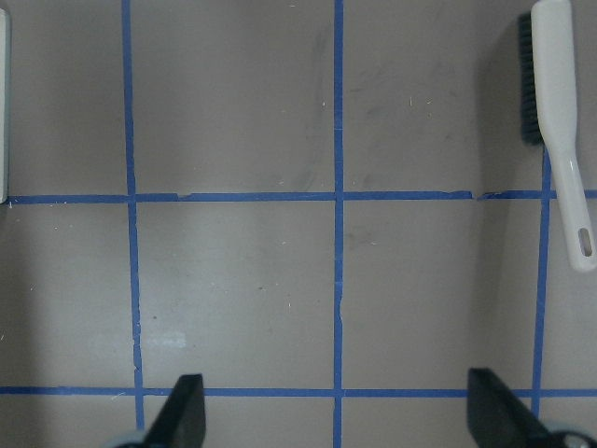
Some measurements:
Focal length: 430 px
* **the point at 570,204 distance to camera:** 42.4 cm
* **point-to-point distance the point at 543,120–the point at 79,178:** 51.6 cm
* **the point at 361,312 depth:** 51.5 cm
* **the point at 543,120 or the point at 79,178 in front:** the point at 543,120
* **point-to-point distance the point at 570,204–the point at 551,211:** 7.9 cm
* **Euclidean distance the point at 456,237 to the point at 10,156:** 53.4 cm
